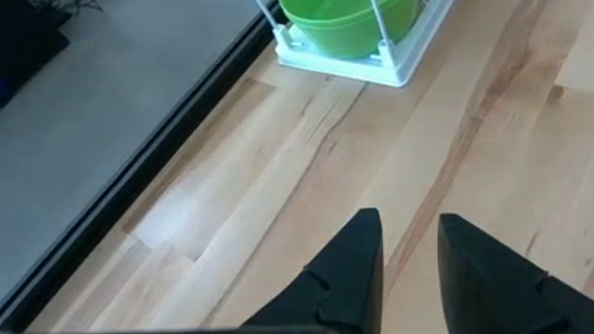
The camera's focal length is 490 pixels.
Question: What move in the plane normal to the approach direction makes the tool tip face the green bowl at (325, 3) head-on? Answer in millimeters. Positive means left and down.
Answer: [+52, -25]

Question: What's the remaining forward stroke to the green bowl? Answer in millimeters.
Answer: 381

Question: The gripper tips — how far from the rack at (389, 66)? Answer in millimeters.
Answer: 297

